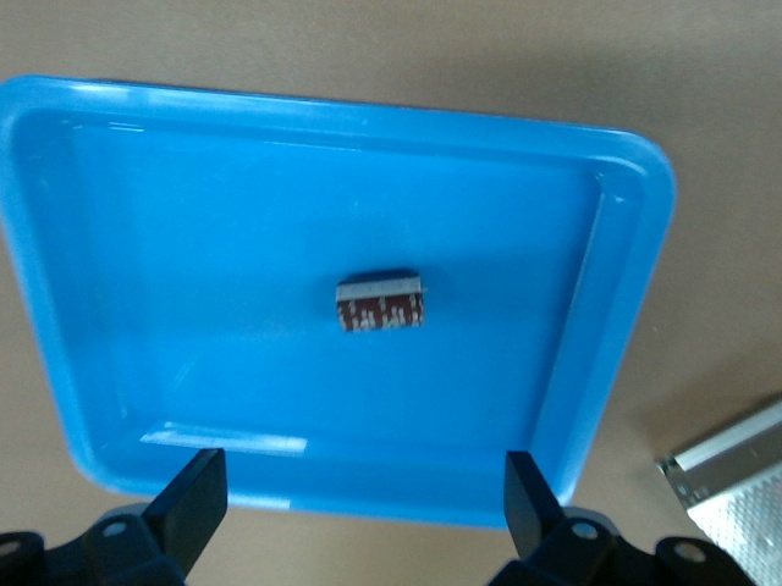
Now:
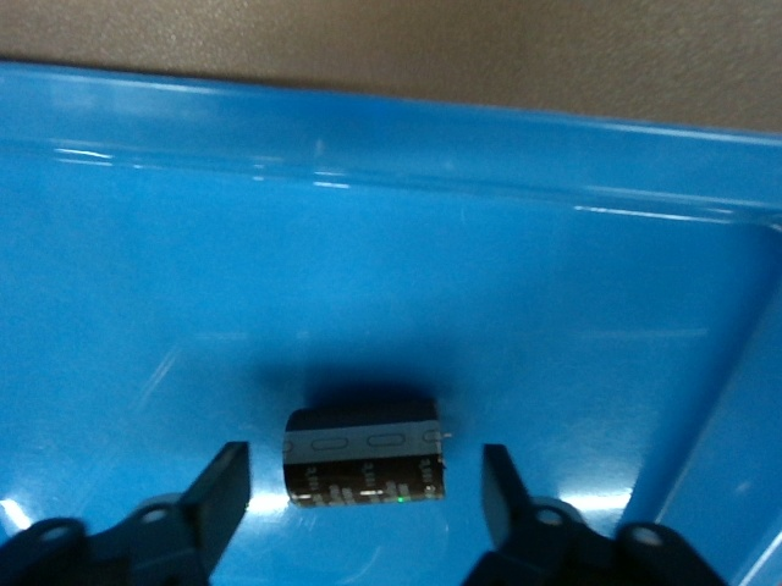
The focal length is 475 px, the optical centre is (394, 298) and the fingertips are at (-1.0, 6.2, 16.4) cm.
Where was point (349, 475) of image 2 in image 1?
[372, 305]
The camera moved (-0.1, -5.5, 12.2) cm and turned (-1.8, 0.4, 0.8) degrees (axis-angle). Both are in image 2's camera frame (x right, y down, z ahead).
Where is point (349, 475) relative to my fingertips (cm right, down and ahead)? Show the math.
In image 1: (372, 305)
Lens distortion: small
Corrected for the turn = (372, 305) rotated by (1.8, -0.4, -0.8) degrees = (369, 290)
Parallax in y = 290 - 475 = -185 px
Pixels from centre = 290 - 298 = -8 px
Depth = (focal length × move down - pixels from centre × move ahead) / parallax = (475 × (-5.5) - (-8) × 12.2) / (-185) = (-2612.5 - (-97.6)) / (-185) = -2514.9 / (-185) = 13.6 cm
Right of the camera = (x - centre x) × depth / focal length = (349 - 394) × 13.6 / 475 = -1.3 cm
Down from the camera = (y - centre y) × depth / focal length = (475 - 298) × 13.6 / 475 = 5.1 cm
Offset = (right, down, depth) - fingertips = (-1.3, 5.1, 13.6) - (-1.0, 6.2, 16.4) = (-0.3, -1.1, -2.8) cm
Between the fingers? maybe
